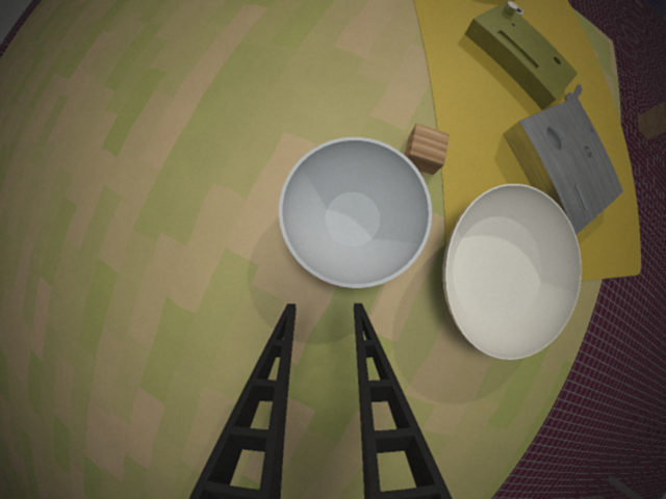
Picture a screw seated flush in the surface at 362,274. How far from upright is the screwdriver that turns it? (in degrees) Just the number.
63
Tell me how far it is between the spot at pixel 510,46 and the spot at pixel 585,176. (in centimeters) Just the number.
14
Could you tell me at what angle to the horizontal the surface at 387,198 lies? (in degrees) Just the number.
46
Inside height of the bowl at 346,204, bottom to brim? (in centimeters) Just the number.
4
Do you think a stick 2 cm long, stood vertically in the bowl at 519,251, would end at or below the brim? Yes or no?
Yes
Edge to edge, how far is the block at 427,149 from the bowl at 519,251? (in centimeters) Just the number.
3
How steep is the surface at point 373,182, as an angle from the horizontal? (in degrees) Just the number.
46
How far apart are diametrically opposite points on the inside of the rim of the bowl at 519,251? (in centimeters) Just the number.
12
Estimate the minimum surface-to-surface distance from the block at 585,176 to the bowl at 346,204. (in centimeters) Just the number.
11
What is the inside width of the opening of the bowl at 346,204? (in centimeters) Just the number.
9
